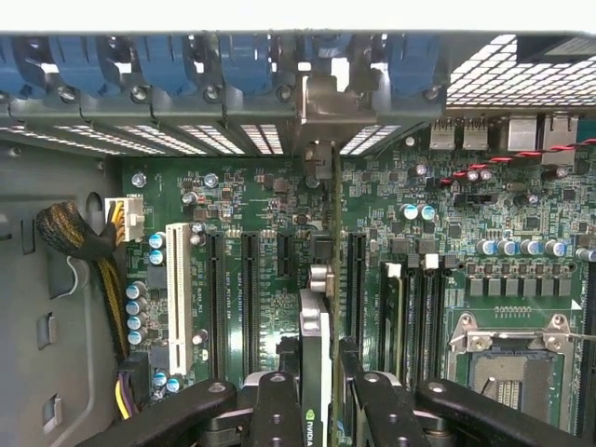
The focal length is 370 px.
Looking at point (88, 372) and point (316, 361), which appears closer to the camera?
point (316, 361)

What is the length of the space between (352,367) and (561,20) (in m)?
0.102

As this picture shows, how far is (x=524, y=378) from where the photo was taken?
0.221m

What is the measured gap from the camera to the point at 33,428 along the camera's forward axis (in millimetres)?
153

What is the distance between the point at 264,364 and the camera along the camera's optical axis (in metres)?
0.221

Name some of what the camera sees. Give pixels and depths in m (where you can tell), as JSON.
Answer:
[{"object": "green motherboard", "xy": [241, 187], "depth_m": 0.213}, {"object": "blue retainer clips", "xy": [168, 61], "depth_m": 0.089}, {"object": "open processor socket", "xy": [507, 364], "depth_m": 0.219}, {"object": "gpu", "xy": [316, 326]}]

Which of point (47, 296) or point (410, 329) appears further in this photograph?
point (410, 329)

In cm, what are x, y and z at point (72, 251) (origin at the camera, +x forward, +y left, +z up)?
(15.0, 9.3, -1.0)

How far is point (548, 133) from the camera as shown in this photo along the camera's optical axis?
0.596 feet

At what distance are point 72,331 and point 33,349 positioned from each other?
2.5 centimetres

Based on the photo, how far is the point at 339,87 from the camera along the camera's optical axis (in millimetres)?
102

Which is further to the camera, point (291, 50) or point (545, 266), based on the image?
point (545, 266)

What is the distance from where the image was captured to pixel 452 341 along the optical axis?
219 mm

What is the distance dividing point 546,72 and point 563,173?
3.89 inches

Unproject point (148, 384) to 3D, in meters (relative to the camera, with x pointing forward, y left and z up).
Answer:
(0.218, 0.089, -0.093)

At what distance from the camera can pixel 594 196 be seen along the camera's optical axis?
0.214m

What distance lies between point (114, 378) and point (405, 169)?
0.697 ft

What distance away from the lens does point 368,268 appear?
21.7 cm
